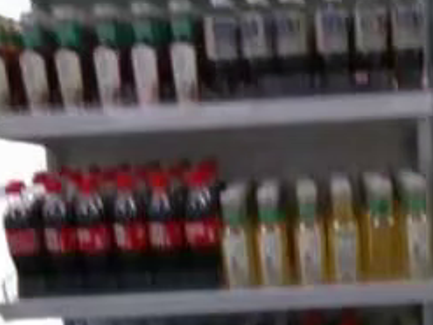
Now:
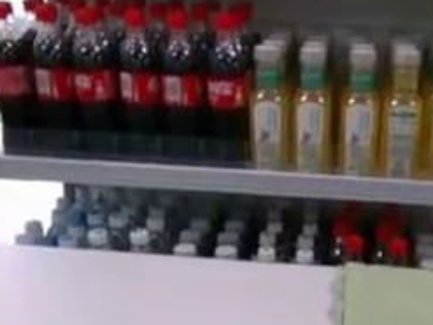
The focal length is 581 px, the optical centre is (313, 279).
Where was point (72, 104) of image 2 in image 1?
[76, 254]
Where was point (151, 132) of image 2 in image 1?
[142, 270]
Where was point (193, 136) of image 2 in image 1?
[176, 269]
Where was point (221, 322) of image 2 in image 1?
out of view
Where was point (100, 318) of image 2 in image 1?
out of view
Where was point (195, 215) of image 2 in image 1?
out of view
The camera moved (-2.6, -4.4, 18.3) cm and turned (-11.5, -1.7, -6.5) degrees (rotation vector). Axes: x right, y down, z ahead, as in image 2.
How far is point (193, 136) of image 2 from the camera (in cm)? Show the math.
Match in image 1: (176, 269)
Lens distortion: small
With the camera's turn undone = (176, 269) rotated by (11.5, 1.7, 6.5) degrees = (199, 136)
Disparity in x = 199 − 193 = 6 px, too small to triangulate
Depth ≈ 93.6 cm
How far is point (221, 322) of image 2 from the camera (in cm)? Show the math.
Match in image 1: out of view, so can't triangulate
Depth ≈ 35.7 cm
